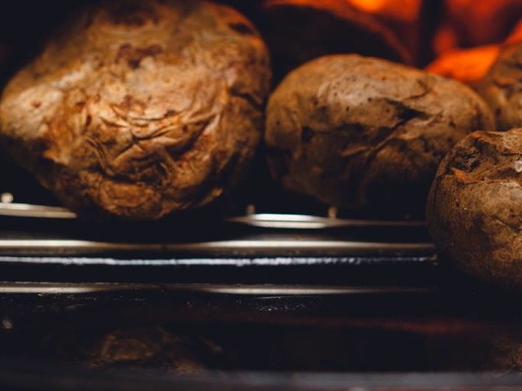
Q1. what is distance of the potato with cracked skin at pixel (140, 105) to the camera
A1. About 42.0 cm.

Q2. At what distance from the camera does the spot at (388, 236) appear?
A2. 43.0 cm, roughly.

Q3. Checking: how far is the spot at (187, 157) from my camera right now?
A3. 42.1 cm from the camera.

Q4. How much distance separates the camera from the spot at (136, 111)?
A4. Roughly 41.9 cm from the viewpoint.

Q5. At what distance from the camera does the spot at (448, 222) appear?
A5. It's about 38.5 cm away.

Q6. how far between the potato with cracked skin at pixel (140, 105) and the spot at (187, 157)
A6. About 2.5 cm.

